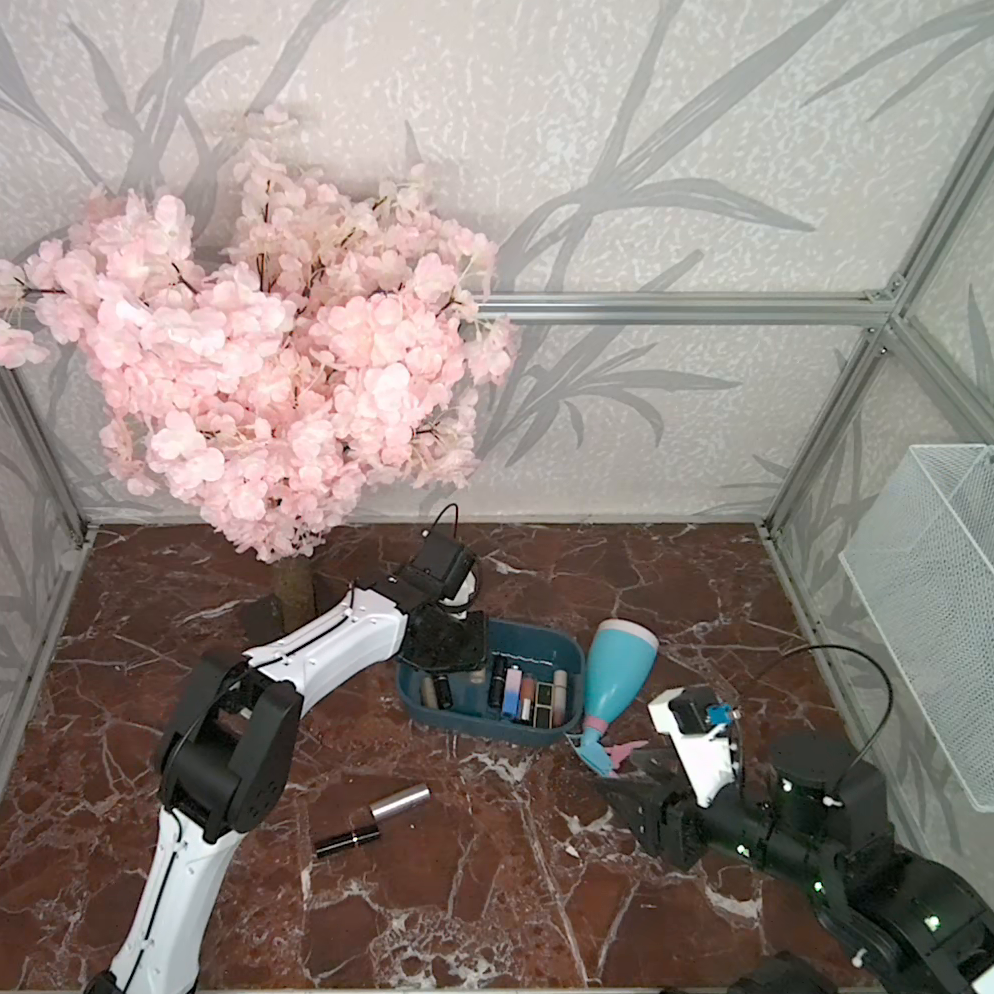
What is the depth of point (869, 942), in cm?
48.2
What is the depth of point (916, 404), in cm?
95.9
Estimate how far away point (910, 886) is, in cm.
49.5
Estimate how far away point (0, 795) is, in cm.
94.0
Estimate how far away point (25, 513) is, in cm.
112.8
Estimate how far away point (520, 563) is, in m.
1.18
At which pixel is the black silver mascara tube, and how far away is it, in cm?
(356, 838), 87.5 cm
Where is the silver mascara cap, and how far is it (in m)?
(412, 798), 0.910 m
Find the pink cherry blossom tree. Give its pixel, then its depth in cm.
(278, 361), 68.0 cm
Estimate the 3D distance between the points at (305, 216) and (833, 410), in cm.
82.0
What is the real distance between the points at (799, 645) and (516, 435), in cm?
52.2
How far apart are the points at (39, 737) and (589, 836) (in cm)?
72.8
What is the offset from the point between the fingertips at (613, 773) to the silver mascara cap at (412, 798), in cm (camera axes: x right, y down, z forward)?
-18.7, 8.3, 20.6
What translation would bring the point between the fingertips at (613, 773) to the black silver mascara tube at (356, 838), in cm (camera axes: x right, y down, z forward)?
-25.5, 12.1, 17.1
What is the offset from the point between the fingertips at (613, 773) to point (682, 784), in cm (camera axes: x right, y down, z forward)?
2.7, -1.6, -9.9
